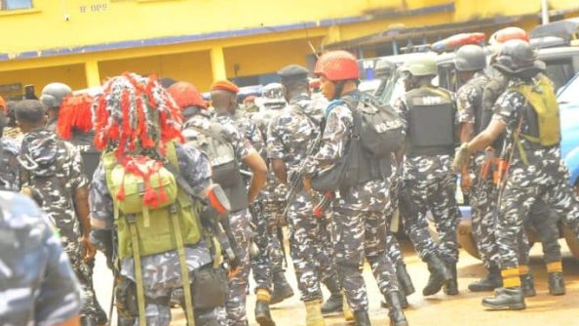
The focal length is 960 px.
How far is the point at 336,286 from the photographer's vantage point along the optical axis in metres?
7.88

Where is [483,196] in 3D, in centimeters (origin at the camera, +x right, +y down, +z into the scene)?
(158, 27, 778)

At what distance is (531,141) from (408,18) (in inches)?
788

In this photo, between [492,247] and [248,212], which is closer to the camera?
[248,212]

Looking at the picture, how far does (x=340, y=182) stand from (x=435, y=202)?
2022 mm

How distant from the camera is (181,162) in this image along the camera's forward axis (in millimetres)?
4964

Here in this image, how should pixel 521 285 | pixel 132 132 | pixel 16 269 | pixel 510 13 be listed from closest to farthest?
pixel 16 269, pixel 132 132, pixel 521 285, pixel 510 13

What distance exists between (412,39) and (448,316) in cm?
1732

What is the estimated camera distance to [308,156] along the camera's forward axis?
6.37m

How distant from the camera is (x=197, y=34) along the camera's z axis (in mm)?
25555

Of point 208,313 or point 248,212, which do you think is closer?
point 208,313

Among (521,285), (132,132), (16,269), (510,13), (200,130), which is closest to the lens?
(16,269)

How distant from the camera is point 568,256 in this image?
29.9ft

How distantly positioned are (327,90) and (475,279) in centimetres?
306

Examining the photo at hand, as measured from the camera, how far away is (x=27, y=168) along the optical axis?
6.62 m

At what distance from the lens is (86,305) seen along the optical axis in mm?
6666

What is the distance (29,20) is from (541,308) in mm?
20244

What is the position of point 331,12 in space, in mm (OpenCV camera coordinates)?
(1171, -4158, 26529)

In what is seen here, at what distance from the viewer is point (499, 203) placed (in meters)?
7.24

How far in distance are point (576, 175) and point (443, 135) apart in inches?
44.8

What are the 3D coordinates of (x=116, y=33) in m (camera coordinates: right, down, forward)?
(-4.54, -3.39, 25.27)

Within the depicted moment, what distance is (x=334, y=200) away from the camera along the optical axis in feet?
21.0

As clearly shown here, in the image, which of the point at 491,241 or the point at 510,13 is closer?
the point at 491,241
